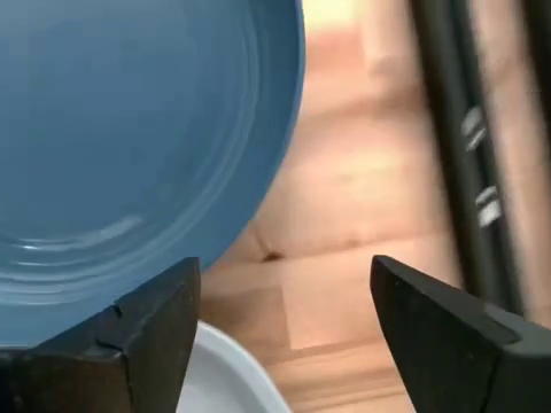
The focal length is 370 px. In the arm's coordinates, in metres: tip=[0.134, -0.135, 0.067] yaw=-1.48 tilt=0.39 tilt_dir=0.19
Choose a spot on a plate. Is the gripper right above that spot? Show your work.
Plate: pixel (88, 118)
Where the gripper would land: (280, 249)
Offset right in the image ≈ -0.099 m
Offset up in the image ≈ 0.067 m
Image right, in the arm's axes = (cos(yaw), sin(yaw)) = (cos(-1.48), sin(-1.48)) = (0.091, -0.996)
Image up, in the arm's axes = (-sin(yaw), cos(yaw)) = (0.996, 0.091)
Move = offset right × image right + offset up × image up = -0.099 × (0.091, -0.996) + 0.067 × (0.996, 0.091) = (0.058, 0.105) m
Target = tip + move = (0.134, -0.135) + (0.058, 0.105) = (0.192, -0.030) m
Length of the move = √(0.058² + 0.105²) = 0.120 m
Lined up (within 0.02 m)? 0.120 ≥ 0.02, so no
